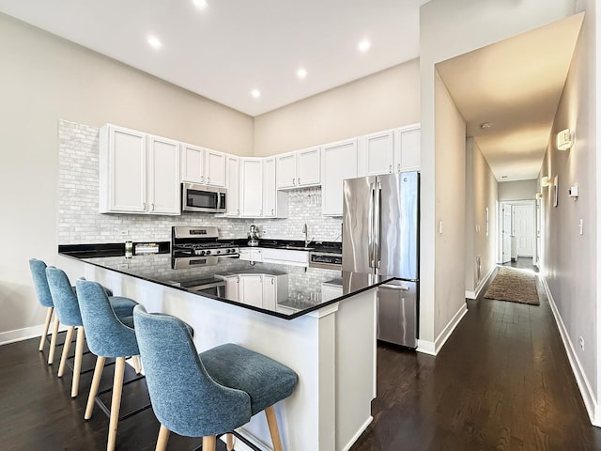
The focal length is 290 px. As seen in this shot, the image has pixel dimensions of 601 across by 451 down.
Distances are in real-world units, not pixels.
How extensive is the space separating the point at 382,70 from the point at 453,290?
312 centimetres

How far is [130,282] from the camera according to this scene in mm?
2494

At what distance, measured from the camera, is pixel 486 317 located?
4012mm

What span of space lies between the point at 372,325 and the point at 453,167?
106 inches

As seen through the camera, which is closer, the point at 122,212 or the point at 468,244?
the point at 122,212

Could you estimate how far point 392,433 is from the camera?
1.73 meters

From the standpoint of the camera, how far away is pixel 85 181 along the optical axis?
3.60m

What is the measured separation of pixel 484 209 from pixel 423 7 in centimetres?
489

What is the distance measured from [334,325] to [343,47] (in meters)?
3.41

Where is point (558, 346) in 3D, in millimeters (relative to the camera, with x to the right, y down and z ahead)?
(2648, 1240, 3014)

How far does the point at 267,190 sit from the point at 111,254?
2.49m

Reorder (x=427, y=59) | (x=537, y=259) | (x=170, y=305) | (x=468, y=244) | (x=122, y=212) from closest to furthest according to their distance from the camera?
(x=170, y=305) < (x=427, y=59) < (x=122, y=212) < (x=468, y=244) < (x=537, y=259)

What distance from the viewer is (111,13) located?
3.00 m

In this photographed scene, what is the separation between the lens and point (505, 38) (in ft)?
7.79

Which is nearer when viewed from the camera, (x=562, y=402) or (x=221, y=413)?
(x=221, y=413)

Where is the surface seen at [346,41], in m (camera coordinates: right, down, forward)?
(0.54, -2.15, 3.43)

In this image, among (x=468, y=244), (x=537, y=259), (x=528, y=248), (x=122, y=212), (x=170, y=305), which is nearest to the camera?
(x=170, y=305)

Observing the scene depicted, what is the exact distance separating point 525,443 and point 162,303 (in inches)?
94.8

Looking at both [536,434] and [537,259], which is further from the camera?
[537,259]

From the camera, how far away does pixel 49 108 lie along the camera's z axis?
3.33m

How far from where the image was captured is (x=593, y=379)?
6.37ft

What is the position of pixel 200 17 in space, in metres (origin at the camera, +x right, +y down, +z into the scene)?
(-1.03, -2.15, 3.03)

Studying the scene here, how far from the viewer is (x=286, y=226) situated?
522cm
